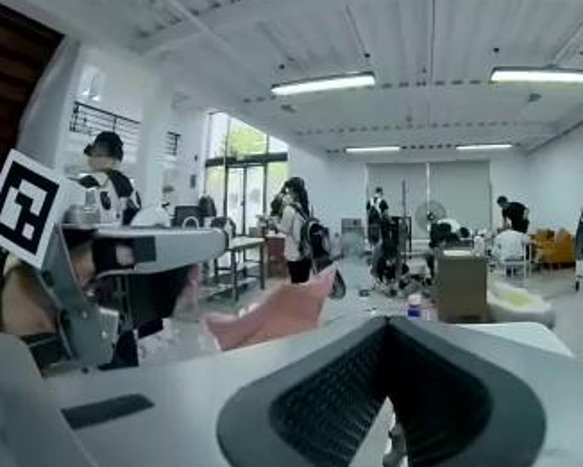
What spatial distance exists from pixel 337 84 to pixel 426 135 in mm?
2384

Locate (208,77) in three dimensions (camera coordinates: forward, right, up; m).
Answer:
(3.279, -1.186, 1.914)

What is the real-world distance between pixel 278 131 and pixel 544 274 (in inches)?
206.07

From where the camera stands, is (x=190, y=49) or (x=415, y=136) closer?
(x=190, y=49)

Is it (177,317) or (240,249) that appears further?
(240,249)

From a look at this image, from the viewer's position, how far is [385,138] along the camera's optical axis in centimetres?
434.4

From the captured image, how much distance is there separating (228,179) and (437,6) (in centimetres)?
501.5

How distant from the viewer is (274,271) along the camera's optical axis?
16.816ft

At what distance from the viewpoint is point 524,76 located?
1.615 meters

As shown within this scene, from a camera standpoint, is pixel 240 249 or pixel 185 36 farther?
pixel 240 249

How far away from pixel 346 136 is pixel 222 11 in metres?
3.203

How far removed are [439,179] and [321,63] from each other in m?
2.909

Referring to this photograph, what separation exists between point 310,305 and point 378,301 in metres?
2.235

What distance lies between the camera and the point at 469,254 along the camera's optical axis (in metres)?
2.115

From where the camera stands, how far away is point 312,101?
12.158 ft

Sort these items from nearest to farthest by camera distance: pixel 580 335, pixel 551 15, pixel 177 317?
pixel 551 15 < pixel 580 335 < pixel 177 317

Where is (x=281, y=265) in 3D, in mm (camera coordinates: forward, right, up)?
(5080, -181, -574)

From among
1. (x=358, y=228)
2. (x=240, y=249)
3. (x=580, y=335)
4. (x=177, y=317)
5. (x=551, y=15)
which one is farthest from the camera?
(x=358, y=228)

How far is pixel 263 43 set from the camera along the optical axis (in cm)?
242.3

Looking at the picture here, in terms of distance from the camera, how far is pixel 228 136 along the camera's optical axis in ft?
18.672

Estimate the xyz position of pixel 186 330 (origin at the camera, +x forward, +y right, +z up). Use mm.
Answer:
(2921, -1104, -991)

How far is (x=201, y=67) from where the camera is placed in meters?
3.022

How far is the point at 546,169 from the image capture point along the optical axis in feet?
11.082
